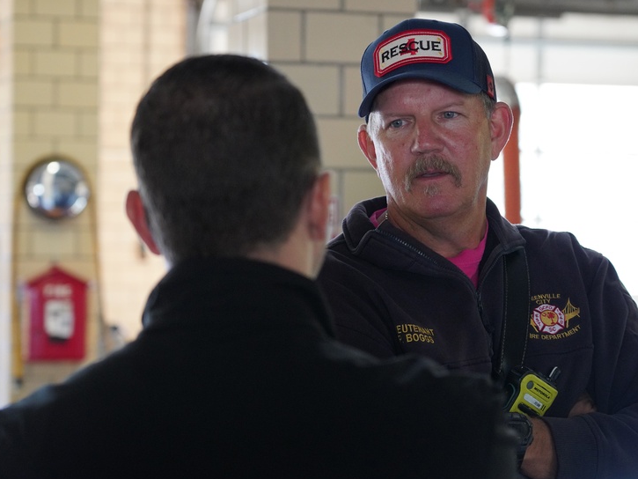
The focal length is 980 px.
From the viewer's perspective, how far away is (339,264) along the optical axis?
176cm

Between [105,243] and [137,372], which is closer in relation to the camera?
[137,372]

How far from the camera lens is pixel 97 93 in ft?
17.2

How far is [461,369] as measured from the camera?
1.68 m

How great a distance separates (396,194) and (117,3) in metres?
6.23

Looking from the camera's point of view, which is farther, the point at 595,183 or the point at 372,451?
the point at 595,183

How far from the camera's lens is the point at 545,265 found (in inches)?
71.7

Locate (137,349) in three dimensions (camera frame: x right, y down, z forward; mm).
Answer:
(-172, 104, 937)

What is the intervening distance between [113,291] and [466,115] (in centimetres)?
605

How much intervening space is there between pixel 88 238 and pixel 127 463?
4.46m

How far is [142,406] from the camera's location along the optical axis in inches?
35.6

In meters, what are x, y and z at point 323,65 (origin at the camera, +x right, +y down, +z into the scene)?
(0.01, -0.54, 3.04)

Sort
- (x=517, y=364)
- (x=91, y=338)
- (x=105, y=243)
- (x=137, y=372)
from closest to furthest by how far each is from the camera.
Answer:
(x=137, y=372)
(x=517, y=364)
(x=91, y=338)
(x=105, y=243)

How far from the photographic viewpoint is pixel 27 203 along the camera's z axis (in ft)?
16.8

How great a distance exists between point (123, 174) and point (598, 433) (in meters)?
6.30

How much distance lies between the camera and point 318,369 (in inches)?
36.3

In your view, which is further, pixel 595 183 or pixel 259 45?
pixel 595 183

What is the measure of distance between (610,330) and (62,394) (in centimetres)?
116

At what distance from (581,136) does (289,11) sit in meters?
6.07

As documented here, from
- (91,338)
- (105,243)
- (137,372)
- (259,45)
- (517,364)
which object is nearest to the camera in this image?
(137,372)

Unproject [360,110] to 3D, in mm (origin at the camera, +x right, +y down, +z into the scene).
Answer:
(82, -254, 1932)

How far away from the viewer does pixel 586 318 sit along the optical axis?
1770mm

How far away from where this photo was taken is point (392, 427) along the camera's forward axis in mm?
929
